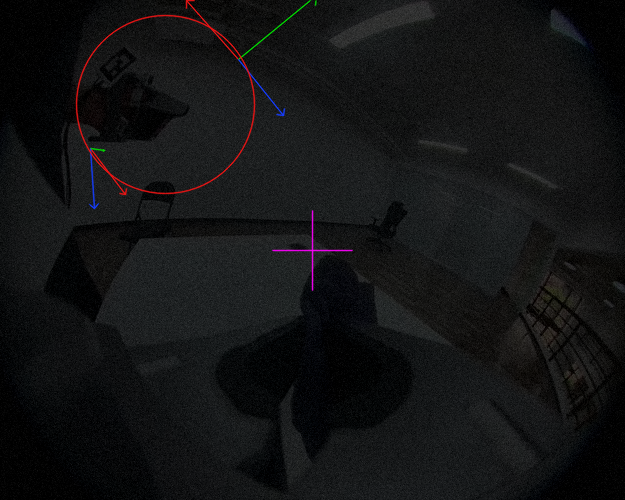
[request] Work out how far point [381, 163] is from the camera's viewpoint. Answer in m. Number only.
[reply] 3.67
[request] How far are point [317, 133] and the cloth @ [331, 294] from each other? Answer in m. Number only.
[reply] 3.17
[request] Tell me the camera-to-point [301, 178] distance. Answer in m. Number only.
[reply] 2.69
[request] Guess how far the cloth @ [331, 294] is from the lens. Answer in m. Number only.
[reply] 0.10
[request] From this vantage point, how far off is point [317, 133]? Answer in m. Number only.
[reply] 2.39
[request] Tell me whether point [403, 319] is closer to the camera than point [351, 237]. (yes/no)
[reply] yes
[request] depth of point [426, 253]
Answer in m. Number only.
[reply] 3.48
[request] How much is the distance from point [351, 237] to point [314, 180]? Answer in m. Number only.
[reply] 1.45
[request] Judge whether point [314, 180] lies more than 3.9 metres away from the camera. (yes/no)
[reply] no
